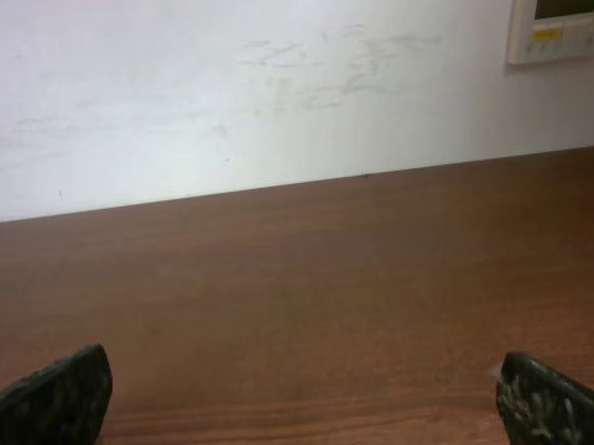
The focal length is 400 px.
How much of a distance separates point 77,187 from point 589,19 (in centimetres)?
77.3

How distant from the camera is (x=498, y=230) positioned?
17.65 inches

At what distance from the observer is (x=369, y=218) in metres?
0.510

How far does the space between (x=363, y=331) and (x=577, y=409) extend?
0.280m

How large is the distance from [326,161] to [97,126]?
336mm

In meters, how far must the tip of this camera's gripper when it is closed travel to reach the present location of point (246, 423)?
0.214

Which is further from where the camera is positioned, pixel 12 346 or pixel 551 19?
pixel 551 19

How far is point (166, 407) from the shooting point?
29.8 centimetres

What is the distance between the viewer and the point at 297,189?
615 millimetres

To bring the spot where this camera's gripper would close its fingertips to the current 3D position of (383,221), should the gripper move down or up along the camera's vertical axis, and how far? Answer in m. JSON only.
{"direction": "up", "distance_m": 0.035}

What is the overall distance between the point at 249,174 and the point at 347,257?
9.94 inches

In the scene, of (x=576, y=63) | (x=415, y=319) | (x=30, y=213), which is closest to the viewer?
(x=415, y=319)

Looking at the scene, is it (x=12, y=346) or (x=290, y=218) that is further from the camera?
(x=290, y=218)

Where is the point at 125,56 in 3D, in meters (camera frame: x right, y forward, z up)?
(-0.227, 0.536, 0.221)

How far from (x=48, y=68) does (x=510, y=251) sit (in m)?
0.614

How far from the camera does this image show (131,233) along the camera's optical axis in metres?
0.552

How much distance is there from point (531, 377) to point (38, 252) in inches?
23.49

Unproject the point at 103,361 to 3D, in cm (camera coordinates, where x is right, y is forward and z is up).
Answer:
(-4.5, 9.4, -3.2)

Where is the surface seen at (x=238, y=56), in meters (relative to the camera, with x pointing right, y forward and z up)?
(-0.079, 0.542, 0.225)

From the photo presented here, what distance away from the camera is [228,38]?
53.2 centimetres

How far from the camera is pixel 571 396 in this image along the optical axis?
0.227ft

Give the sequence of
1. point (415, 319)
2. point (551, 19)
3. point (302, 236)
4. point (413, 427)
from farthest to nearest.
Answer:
point (551, 19)
point (302, 236)
point (415, 319)
point (413, 427)

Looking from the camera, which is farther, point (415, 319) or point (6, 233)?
point (6, 233)

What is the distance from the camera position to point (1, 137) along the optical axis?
58.0cm

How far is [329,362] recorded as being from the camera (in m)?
0.315

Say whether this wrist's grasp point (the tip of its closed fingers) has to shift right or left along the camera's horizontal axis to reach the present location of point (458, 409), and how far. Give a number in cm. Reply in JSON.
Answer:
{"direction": "right", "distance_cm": 10.6}

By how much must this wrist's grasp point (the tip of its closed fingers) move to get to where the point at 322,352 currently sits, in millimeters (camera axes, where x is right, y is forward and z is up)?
(19, 230, -71)
